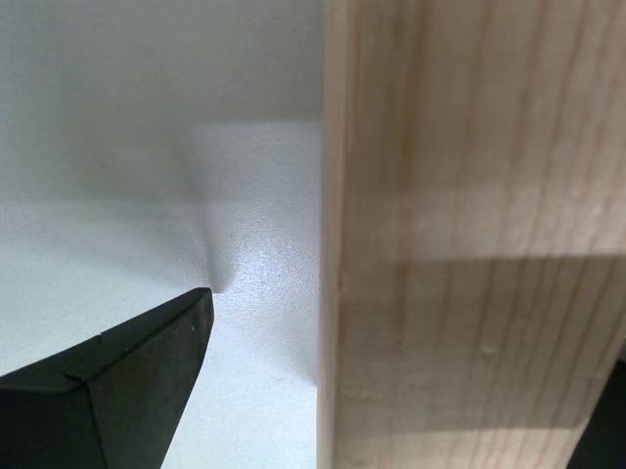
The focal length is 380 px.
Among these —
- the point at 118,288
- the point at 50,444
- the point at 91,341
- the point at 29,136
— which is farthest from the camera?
the point at 118,288

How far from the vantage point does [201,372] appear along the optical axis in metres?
0.129

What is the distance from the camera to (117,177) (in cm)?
9.8

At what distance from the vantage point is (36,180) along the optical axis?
0.097m

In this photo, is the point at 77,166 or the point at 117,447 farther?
the point at 77,166

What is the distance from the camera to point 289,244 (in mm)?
108

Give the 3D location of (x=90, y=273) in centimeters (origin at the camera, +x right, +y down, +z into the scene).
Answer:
(-6.7, 1.0, 11.0)

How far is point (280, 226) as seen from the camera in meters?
0.105

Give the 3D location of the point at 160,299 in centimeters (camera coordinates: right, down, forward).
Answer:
(-4.8, 1.9, 11.5)

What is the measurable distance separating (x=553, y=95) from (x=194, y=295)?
8.8cm

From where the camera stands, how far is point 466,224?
0.038 m

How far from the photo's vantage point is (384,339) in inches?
1.73

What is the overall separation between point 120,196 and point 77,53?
0.035m

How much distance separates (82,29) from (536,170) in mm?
95

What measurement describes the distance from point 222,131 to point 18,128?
50 mm

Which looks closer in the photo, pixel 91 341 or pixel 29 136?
pixel 91 341

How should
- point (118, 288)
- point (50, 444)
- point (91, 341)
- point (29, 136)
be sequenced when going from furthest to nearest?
point (118, 288) > point (29, 136) > point (91, 341) > point (50, 444)

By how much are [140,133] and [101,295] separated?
5.3 centimetres

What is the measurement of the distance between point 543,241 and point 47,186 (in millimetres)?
113

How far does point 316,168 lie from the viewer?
9.8 cm

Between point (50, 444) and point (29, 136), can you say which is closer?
point (50, 444)

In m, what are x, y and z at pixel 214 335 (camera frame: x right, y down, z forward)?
(-0.034, 0.031, 0.122)

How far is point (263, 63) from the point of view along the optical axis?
8.7cm
